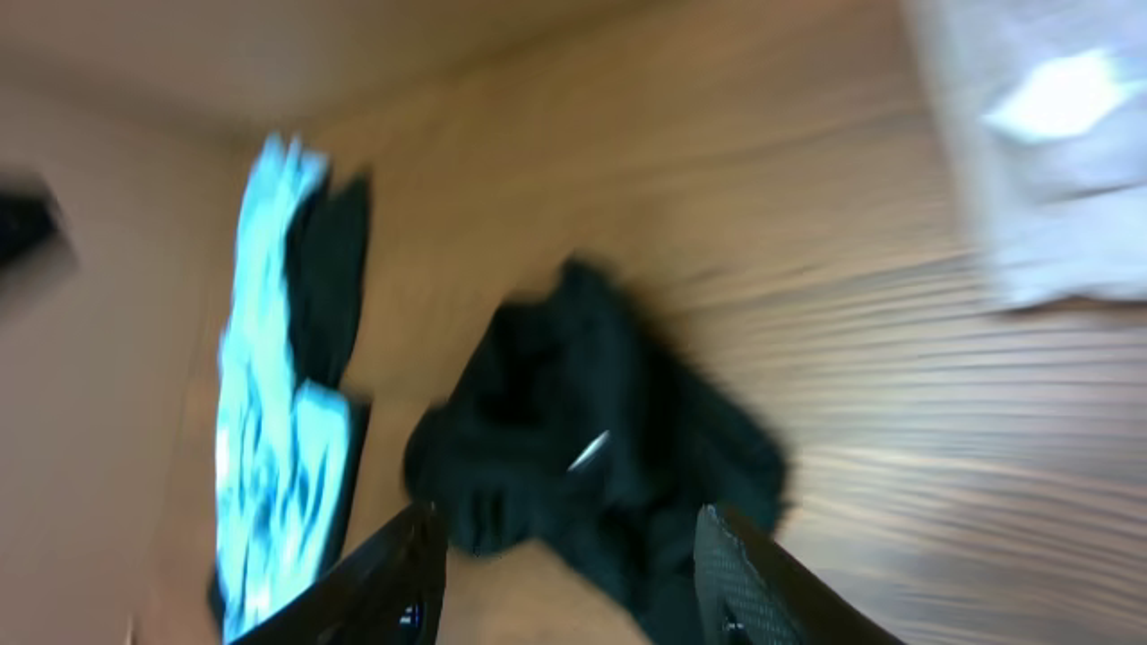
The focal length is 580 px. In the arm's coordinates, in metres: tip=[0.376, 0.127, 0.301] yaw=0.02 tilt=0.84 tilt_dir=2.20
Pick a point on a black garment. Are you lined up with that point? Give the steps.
Black garment: pixel (570, 377)
Where the gripper would land, going straight down: (849, 479)
Error right in the image ≈ -0.166 m
Error up in the image ≈ 0.067 m
Image right, in the arm's axes = (cos(yaw), sin(yaw)) = (cos(0.02), sin(0.02)) = (1.000, 0.020)
Image up, in the arm's axes = (-sin(yaw), cos(yaw)) = (-0.020, 1.000)
Move = error right · image right + error up · image up = -0.166 · (1.000, 0.020) + 0.067 · (-0.020, 1.000) = (-0.167, 0.064) m
Goal = tip + move = (0.376, 0.127) + (-0.167, 0.064) = (0.209, 0.191) m
Distance to move = √((-0.167)² + 0.064²) = 0.179 m
Lined up (within 0.02 m)? 0.179 ≥ 0.02, so no
